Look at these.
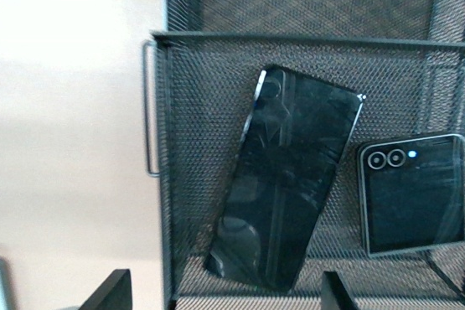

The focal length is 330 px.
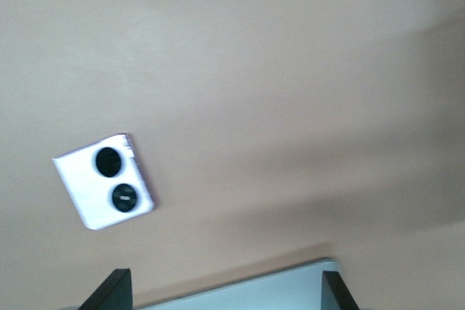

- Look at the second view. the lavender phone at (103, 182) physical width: 3.2 in
